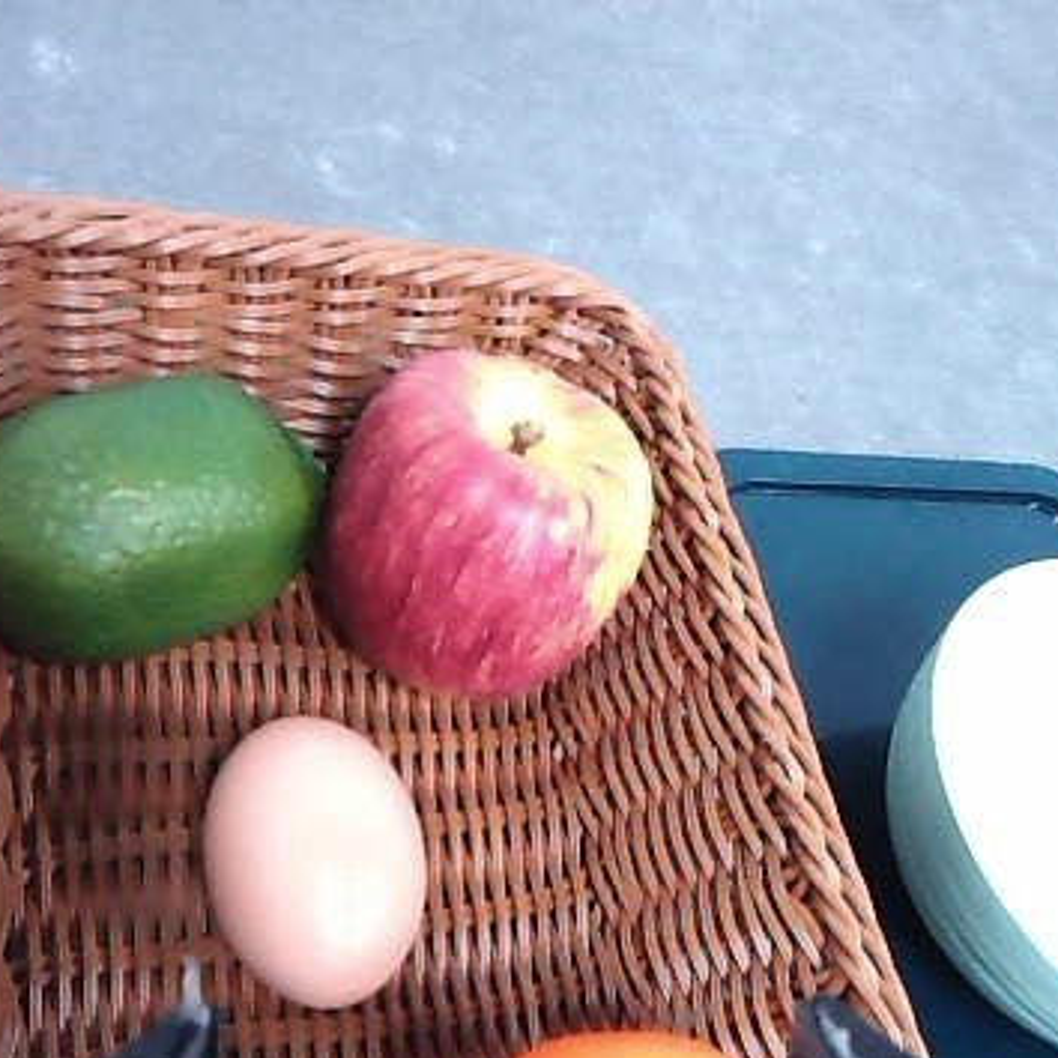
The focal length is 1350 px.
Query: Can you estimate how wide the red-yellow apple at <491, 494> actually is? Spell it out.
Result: seven centimetres
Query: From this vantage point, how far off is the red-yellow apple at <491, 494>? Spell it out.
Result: twenty-seven centimetres
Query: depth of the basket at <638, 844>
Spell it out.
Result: thirty-two centimetres
